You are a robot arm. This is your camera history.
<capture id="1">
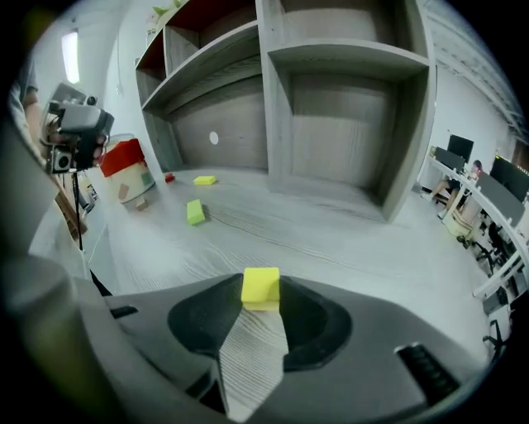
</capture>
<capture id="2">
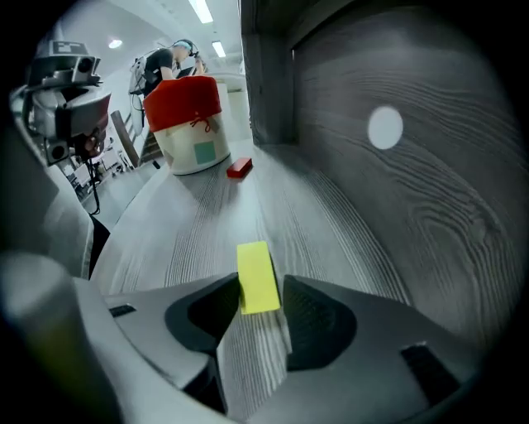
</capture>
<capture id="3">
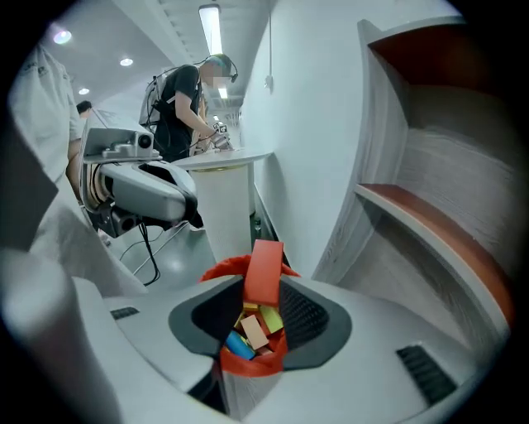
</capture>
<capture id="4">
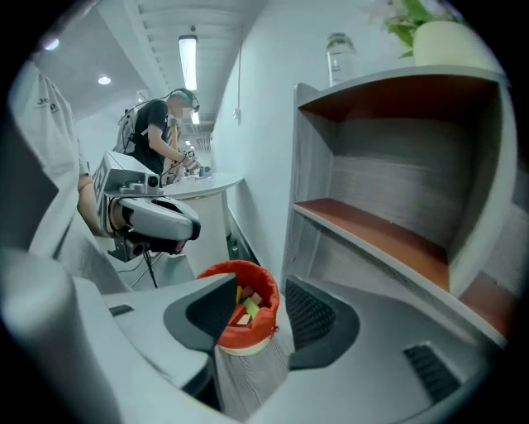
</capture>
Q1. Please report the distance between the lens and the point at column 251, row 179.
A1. 0.870 m

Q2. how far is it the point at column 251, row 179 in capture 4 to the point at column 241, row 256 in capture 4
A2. 0.721 m

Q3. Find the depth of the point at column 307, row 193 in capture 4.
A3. 0.287 m

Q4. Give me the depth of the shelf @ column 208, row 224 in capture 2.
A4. 0.161 m

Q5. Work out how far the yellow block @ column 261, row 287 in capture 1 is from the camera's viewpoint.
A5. 0.103 m

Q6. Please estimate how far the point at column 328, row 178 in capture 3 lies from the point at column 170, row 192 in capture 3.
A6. 0.420 m

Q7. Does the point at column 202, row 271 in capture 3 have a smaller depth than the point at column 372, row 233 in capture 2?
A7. nope

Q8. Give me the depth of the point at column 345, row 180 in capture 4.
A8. 0.267 m

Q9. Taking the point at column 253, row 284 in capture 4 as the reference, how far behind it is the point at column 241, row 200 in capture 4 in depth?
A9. 0.873 m

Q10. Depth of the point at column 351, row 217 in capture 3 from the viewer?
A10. 0.185 m

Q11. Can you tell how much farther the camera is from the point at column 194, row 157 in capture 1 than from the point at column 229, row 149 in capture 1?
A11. 0.116 m

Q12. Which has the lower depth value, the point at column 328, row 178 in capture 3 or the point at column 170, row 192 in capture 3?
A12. the point at column 170, row 192 in capture 3

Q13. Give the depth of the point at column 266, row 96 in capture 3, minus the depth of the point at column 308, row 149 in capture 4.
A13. 0.650 m

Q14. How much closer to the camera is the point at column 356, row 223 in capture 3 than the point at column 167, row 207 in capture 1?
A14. 0.073 m

